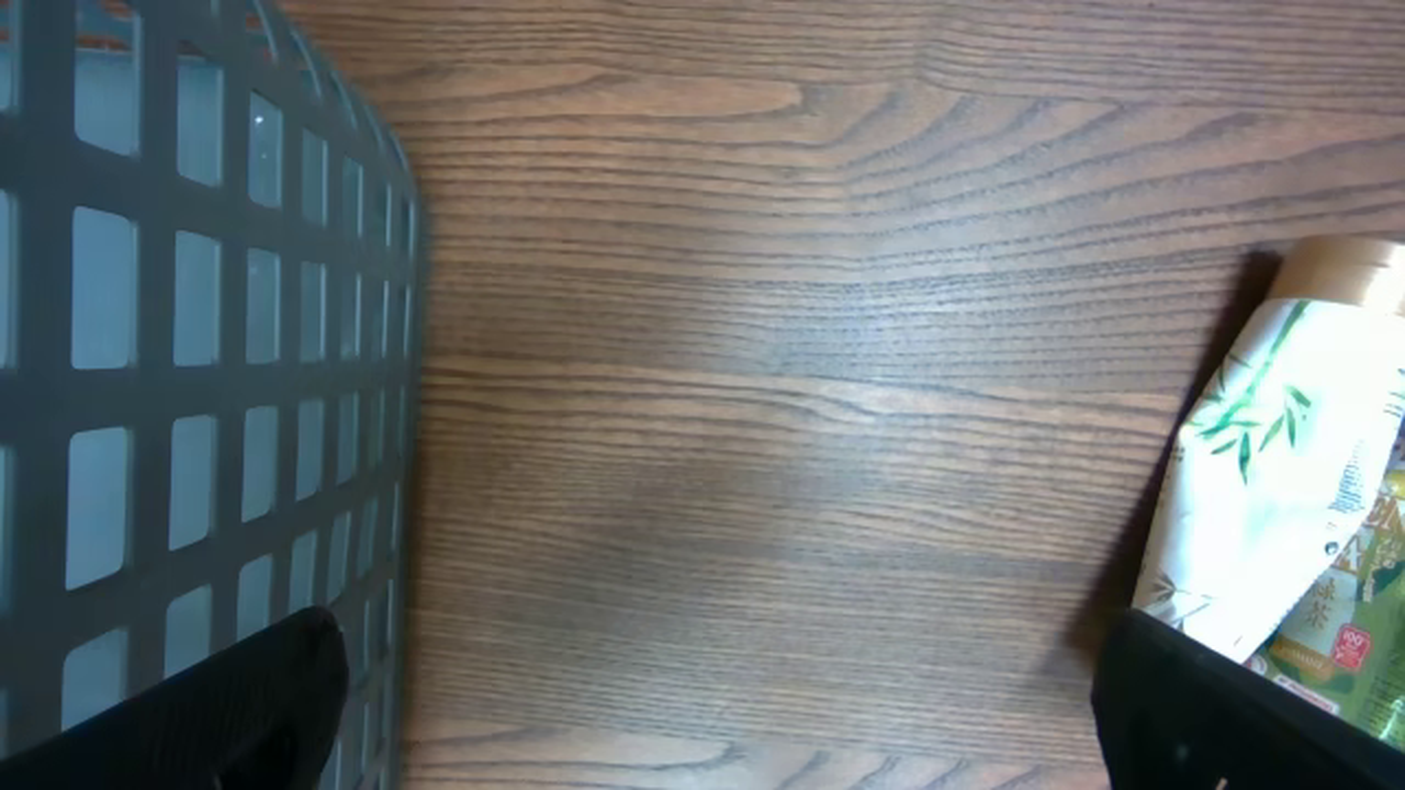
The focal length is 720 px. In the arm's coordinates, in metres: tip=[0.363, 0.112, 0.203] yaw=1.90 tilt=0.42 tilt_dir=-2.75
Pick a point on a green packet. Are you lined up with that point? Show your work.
Green packet: at (1333, 650)
Where the gripper would land: (718, 459)
Offset right in the picture: about 0.235 m
Offset up in the picture: about -0.067 m
Picture right, in the arm's axes = (cos(yaw), sin(yaw)) = (cos(1.90), sin(1.90)) = (-0.323, 0.946)
Picture up, in the arm's axes = (-sin(yaw), cos(yaw)) = (-0.946, -0.323)
Move = offset right * picture right + offset up * picture up = 0.235 * (-0.323, 0.946) + (-0.067) * (-0.946, -0.323) = (-0.013, 0.244) m
Goal = tip + move = (0.363, 0.112) + (-0.013, 0.244) = (0.350, 0.356) m
Length of the move = sqrt((-0.013)^2 + 0.244^2) = 0.244 m
Lined up (within 0.02 m)? 0.244 >= 0.02, so no
